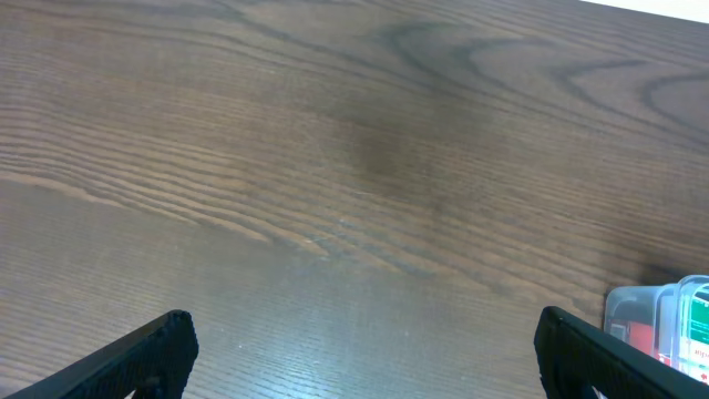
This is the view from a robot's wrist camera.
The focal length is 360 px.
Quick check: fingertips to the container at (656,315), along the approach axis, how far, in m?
0.15
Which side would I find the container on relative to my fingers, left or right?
right
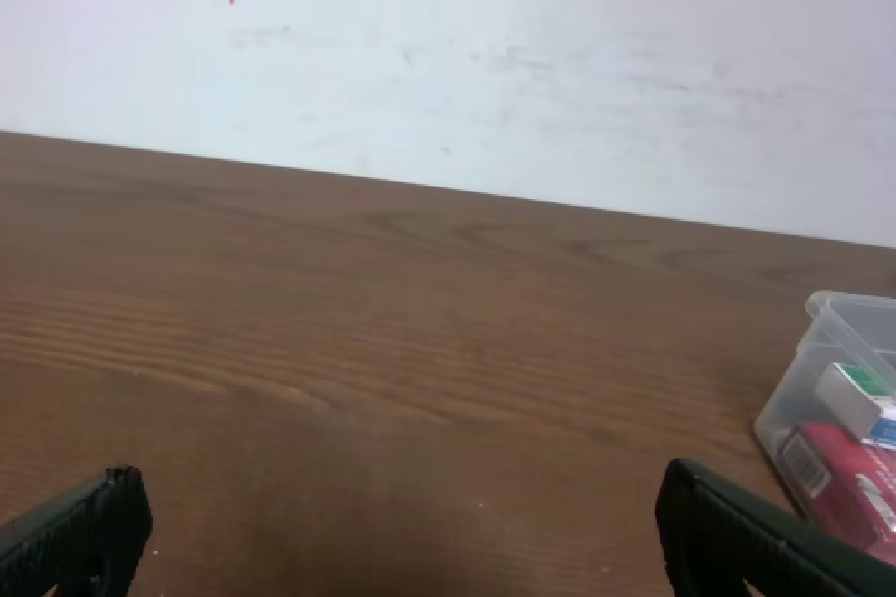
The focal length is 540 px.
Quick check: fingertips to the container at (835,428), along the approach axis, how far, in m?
0.16
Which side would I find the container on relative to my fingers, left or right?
right
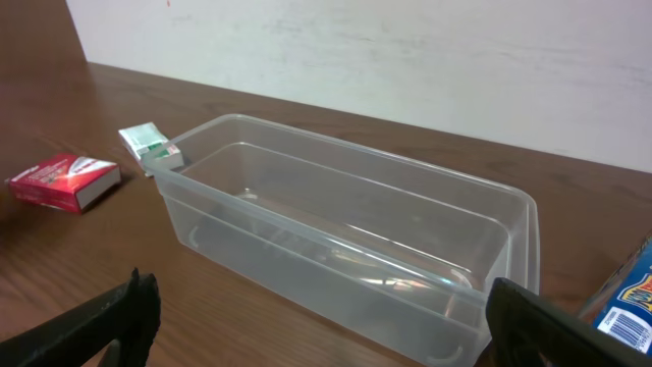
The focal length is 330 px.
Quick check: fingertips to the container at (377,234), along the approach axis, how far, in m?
0.23
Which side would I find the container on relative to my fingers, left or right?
right
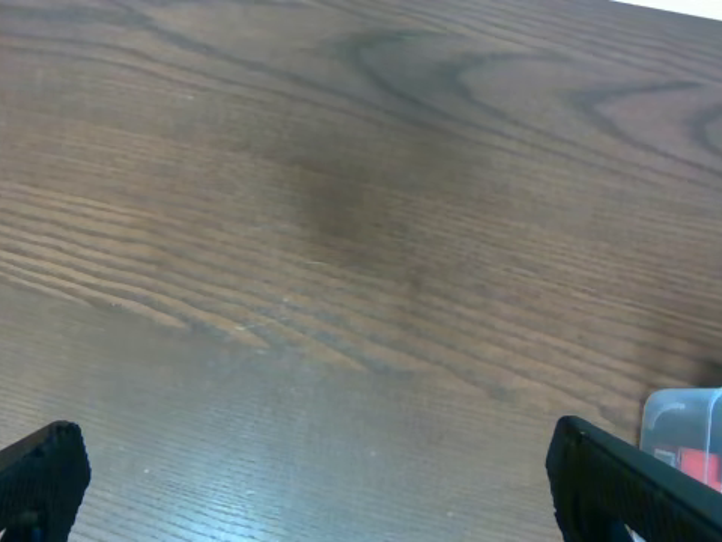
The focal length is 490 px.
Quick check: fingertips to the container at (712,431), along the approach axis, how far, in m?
0.15
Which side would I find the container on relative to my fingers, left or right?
right
